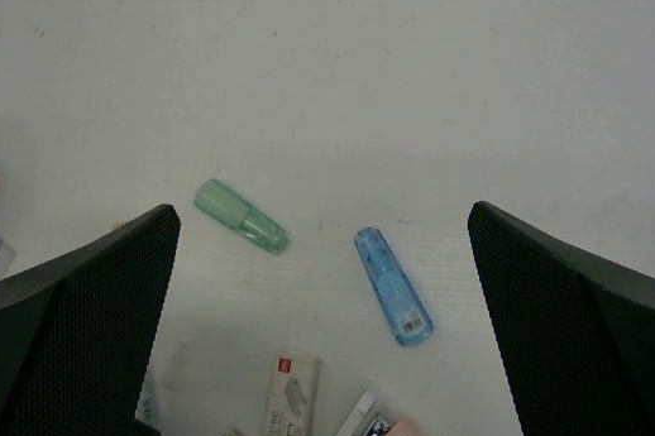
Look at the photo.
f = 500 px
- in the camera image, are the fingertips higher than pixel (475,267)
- Yes.
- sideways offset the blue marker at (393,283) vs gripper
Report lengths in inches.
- Something like 1.8 in to the right.
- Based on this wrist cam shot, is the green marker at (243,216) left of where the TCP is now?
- yes
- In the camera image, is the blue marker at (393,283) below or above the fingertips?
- In the camera image, the blue marker at (393,283) is below the fingertips.
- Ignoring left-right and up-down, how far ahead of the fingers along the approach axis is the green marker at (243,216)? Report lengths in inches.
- Approx. 4.8 in.
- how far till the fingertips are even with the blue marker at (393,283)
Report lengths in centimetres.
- The blue marker at (393,283): 6.4 cm.
